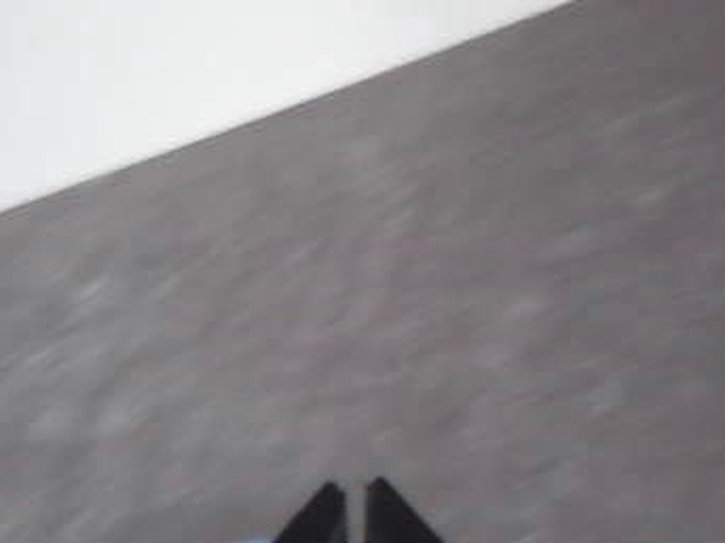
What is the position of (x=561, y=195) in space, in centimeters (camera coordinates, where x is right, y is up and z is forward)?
(10.8, 4.1, 52.0)

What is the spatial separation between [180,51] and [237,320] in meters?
0.300

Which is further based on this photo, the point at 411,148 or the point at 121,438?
the point at 411,148

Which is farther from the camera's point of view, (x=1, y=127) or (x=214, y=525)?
(x=1, y=127)

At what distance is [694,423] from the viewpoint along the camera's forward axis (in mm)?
364

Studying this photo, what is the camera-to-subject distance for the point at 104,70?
0.798 metres

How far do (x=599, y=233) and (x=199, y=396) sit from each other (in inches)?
9.15

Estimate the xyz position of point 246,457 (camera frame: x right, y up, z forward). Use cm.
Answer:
(-5.7, -9.2, 46.9)

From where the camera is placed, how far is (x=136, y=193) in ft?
2.648

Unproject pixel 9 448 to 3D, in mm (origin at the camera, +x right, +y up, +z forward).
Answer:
(-214, -108, 576)

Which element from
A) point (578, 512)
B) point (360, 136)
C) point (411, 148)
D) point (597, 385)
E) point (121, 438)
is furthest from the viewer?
point (360, 136)

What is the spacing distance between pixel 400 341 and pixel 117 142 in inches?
17.87

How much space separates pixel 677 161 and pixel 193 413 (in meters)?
0.289

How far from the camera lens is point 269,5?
2.421 feet

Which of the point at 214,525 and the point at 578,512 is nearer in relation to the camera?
the point at 578,512

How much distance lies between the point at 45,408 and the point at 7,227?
0.341 meters

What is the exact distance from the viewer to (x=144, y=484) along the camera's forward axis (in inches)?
19.23

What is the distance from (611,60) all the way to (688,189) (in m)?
0.167

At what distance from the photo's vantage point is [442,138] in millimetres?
633

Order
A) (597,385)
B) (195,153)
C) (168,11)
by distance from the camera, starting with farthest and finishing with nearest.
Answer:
(195,153) → (168,11) → (597,385)

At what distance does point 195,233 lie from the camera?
27.24 inches

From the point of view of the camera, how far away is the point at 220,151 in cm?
79.3

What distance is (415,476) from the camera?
40.8 cm
